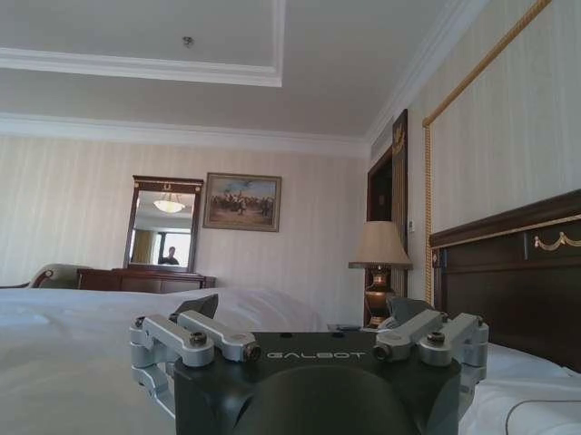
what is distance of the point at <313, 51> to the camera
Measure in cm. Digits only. 249.8
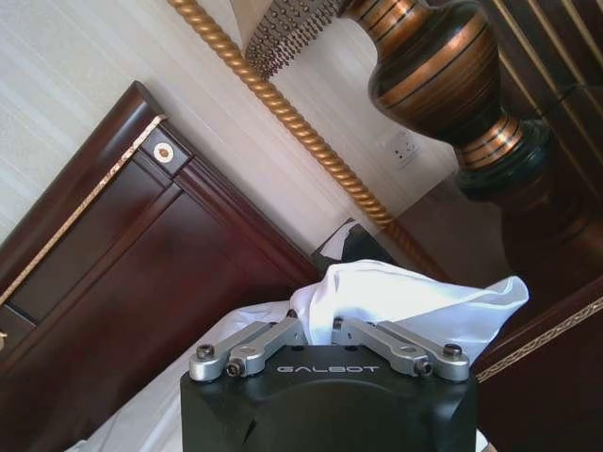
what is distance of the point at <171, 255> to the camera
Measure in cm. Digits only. 88.4
